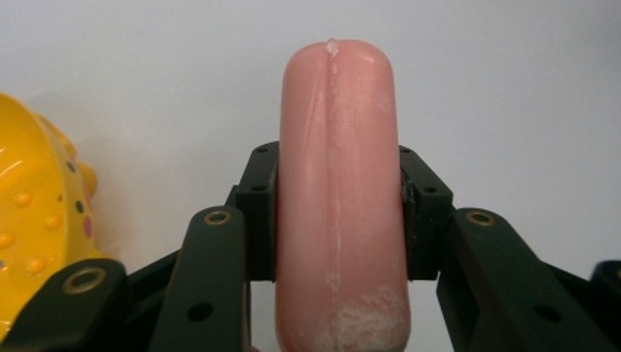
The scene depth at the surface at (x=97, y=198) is 19.1 cm.
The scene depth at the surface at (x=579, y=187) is 21.6 cm.
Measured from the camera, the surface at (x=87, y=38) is 23.1 cm away.
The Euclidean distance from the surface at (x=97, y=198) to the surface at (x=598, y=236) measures 31.6 cm.
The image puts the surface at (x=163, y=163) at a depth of 20.2 cm.
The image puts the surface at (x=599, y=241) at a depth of 20.3 cm.
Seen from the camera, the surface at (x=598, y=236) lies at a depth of 20.4 cm.
